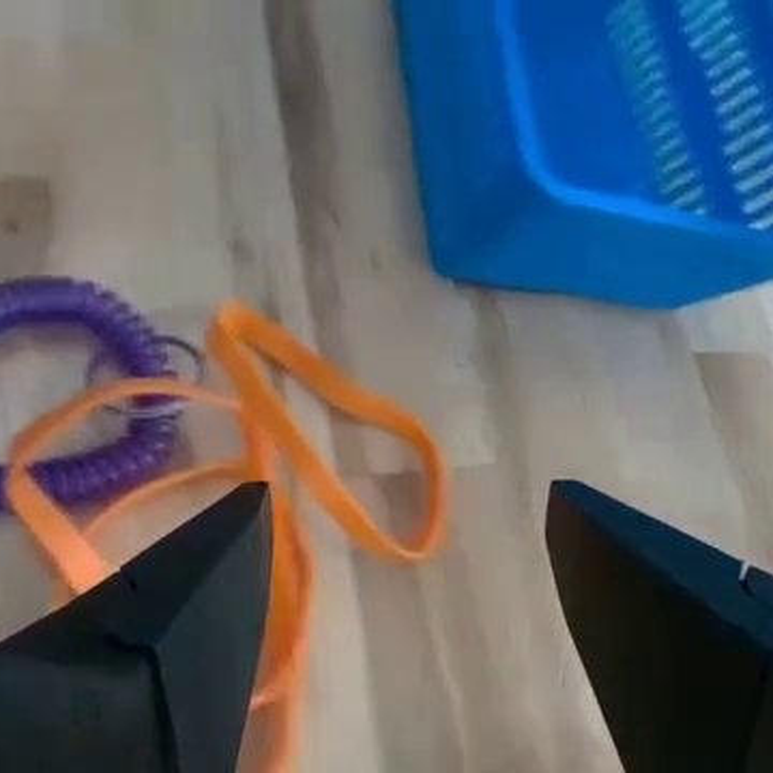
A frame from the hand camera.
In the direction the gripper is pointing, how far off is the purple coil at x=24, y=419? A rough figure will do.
around 3 cm
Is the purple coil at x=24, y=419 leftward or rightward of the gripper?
left
